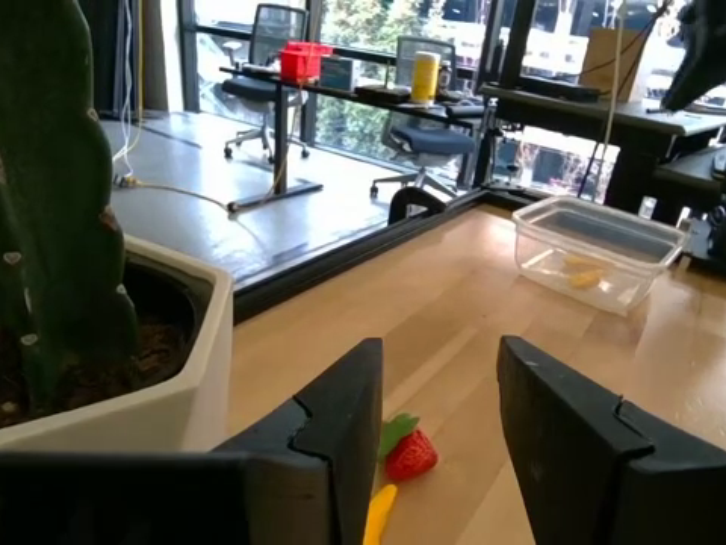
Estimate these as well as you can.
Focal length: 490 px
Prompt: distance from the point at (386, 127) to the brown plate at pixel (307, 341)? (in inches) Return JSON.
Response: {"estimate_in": null}

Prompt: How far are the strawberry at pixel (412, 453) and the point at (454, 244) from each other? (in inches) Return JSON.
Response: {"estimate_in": 15.5}

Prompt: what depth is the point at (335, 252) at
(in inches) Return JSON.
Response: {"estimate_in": 21.3}

